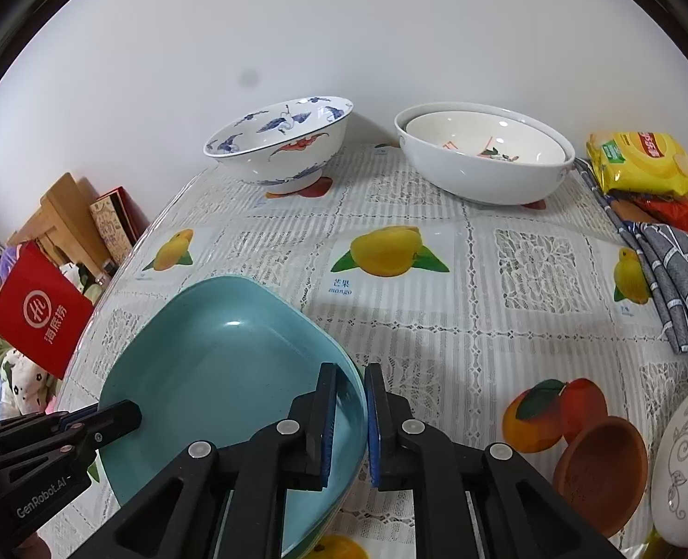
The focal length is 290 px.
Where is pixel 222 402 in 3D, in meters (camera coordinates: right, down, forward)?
(-0.069, 0.068, 0.141)

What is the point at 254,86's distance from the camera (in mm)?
343

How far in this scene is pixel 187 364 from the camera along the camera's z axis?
15.4 centimetres

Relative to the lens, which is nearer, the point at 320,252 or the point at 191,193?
the point at 320,252

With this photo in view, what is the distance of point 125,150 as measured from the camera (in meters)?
0.44

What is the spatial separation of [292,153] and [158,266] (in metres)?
0.20

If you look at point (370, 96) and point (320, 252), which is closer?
point (320, 252)

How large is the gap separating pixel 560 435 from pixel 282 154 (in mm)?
313

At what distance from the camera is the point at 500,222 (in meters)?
0.23

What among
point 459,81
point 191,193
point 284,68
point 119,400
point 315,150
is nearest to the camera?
point 119,400

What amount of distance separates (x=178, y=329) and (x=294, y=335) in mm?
77

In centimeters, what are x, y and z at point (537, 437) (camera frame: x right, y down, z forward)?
(11.2, 8.9, 11.9)

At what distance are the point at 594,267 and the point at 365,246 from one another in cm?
21.2

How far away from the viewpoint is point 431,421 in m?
0.14

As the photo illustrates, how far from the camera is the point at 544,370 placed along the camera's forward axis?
0.14m

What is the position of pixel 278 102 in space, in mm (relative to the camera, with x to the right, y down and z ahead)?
(-98, -266, 362)

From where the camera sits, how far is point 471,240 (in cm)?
22.0

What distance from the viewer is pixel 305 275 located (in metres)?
0.23

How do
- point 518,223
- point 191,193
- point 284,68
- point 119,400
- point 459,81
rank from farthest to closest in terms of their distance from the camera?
point 191,193 → point 284,68 → point 459,81 → point 518,223 → point 119,400

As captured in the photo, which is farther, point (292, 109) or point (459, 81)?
point (292, 109)

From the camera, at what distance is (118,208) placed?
0.52 meters

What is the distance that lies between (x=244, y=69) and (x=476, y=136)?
342 millimetres

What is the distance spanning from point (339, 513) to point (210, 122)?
1.742 feet
